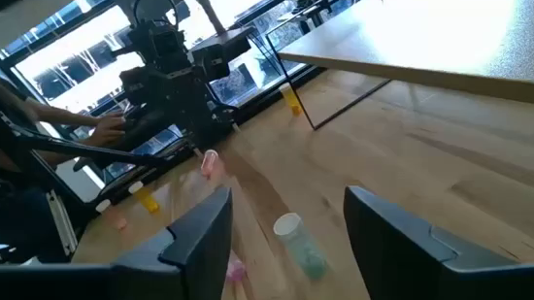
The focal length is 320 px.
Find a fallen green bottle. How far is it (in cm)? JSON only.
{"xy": [300, 244], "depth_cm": 28.5}
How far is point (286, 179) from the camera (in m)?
0.464
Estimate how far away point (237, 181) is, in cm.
53.7
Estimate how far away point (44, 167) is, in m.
0.678
